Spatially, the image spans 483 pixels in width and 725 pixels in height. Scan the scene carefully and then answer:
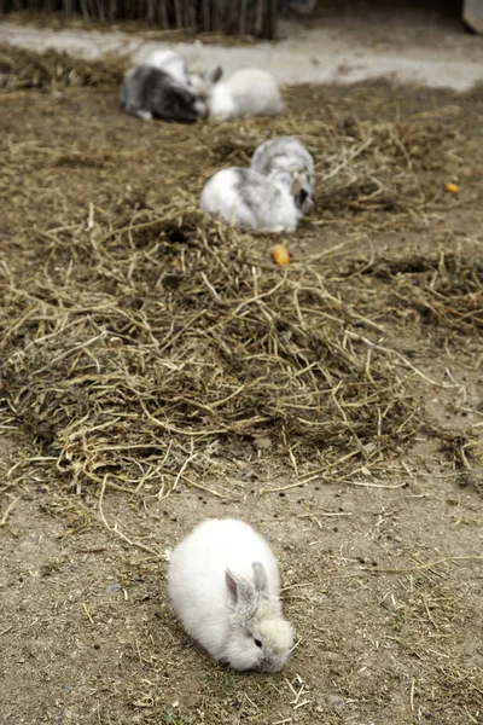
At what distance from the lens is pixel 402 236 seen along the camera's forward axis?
6758mm

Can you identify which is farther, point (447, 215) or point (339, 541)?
point (447, 215)

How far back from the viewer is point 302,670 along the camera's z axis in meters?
3.56

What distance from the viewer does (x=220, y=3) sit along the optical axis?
10156 mm

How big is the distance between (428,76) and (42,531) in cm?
712

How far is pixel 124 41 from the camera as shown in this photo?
9.92 metres

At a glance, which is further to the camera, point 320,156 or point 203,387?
point 320,156

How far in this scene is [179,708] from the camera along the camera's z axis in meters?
3.37

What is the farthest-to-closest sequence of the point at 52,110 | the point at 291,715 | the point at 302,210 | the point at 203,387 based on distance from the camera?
the point at 52,110, the point at 302,210, the point at 203,387, the point at 291,715

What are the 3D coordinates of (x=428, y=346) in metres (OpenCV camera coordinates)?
(1.07, -0.09, 5.65)

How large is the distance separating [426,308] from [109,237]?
2.05 m

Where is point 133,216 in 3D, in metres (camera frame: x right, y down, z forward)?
(-0.70, -0.95, 6.44)

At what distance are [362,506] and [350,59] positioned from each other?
22.0 ft

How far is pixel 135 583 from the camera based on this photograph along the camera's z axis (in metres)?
3.90

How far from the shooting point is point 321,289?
5918 millimetres

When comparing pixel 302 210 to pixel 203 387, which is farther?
pixel 302 210

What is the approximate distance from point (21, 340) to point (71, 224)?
146 cm

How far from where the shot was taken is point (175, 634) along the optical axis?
3.67m

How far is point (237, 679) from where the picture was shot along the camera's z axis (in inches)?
137

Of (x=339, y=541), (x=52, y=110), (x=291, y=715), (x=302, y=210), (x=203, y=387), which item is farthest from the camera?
(x=52, y=110)

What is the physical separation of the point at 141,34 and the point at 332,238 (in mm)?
4542

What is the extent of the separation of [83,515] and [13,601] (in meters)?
0.55

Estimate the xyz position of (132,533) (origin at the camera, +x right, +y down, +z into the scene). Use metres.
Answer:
(-0.46, 0.72, 4.15)
